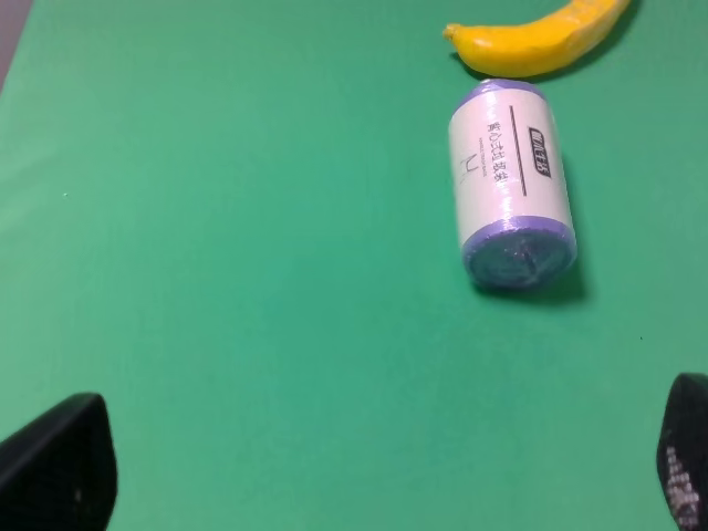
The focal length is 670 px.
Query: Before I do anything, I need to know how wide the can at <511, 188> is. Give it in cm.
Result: About 6.1 centimetres.
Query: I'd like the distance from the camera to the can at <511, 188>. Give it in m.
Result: About 0.367 metres.
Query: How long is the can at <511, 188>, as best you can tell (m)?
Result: About 0.131 metres.
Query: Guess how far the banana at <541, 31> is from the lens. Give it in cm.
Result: About 47.9 centimetres.
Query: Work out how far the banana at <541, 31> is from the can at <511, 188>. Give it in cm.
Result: About 17.3 centimetres.
